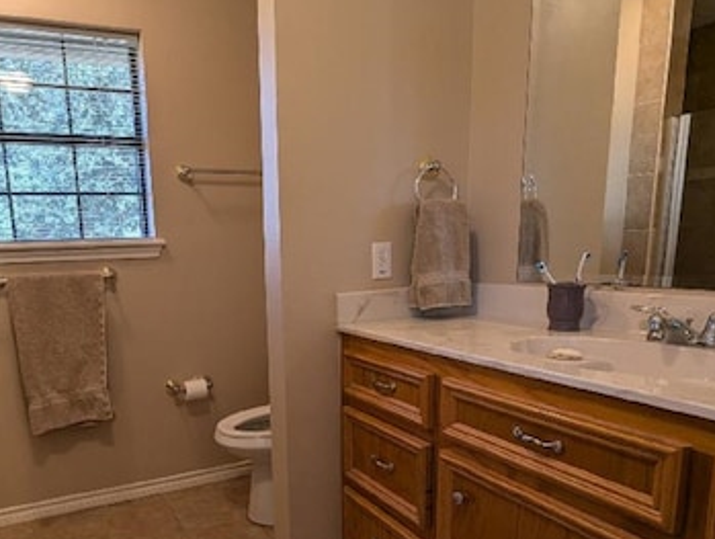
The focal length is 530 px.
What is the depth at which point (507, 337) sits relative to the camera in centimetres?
159

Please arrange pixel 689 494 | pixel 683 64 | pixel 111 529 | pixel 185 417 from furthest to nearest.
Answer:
pixel 185 417 > pixel 111 529 > pixel 683 64 > pixel 689 494

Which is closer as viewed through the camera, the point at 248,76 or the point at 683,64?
the point at 683,64

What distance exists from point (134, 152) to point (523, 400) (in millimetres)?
2000

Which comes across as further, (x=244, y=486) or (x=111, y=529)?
(x=244, y=486)

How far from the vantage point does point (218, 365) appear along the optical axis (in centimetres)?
257

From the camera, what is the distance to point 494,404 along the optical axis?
1.24m

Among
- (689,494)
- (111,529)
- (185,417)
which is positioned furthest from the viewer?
(185,417)

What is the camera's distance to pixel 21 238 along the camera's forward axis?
2.10 meters

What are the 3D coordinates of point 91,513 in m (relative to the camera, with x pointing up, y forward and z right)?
(-1.12, 2.15, -1.22)

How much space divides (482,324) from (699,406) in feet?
2.94

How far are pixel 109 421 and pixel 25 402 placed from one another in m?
0.38

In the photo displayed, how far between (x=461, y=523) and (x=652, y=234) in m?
0.91

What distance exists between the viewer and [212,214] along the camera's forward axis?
254 cm

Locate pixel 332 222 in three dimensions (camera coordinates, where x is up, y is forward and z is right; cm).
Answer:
(14, 174, -9)

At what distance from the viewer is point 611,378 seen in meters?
1.07

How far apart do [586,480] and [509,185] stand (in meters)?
1.09

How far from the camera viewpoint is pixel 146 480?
2358mm

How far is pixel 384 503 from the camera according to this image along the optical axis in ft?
5.17

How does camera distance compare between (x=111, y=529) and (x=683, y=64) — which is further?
(x=111, y=529)

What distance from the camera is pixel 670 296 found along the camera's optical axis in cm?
155

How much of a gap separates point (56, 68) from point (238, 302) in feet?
4.31

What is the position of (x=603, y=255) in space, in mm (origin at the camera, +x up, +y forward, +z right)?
(23, 1713, 668)
